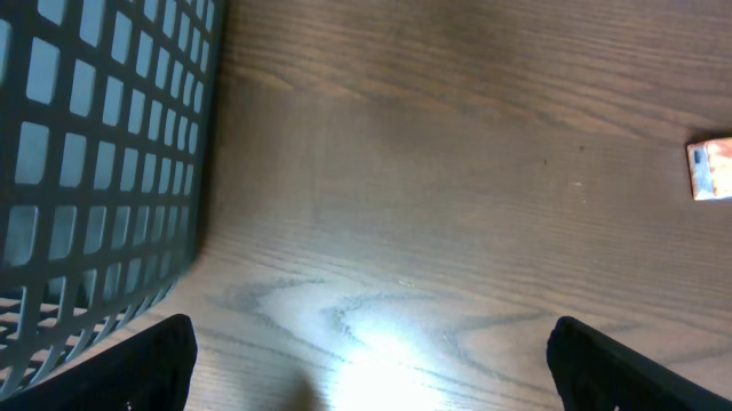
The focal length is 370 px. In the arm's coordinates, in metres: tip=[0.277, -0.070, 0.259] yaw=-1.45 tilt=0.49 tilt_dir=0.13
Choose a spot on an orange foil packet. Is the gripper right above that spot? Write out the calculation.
Orange foil packet: at (710, 153)
Going straight down, the gripper lands at: (369, 251)
Error right in the image: about 0.308 m
Error up in the image: about 0.093 m
Image right, in the arm's axes = (cos(yaw), sin(yaw)) = (cos(-1.45), sin(-1.45)) = (0.121, -0.993)
Image up, in the arm's axes = (-sin(yaw), cos(yaw)) = (0.993, 0.121)
Move = error right * image right + error up * image up = 0.308 * (0.121, -0.993) + 0.093 * (0.993, 0.121) = (0.130, -0.295) m
New position = tip + move = (0.277, -0.070) + (0.130, -0.295) = (0.407, -0.365) m
Distance to move = sqrt(0.130^2 + (-0.295)^2) = 0.322 m
Lined up (within 0.02 m)? 0.322 >= 0.02, so no
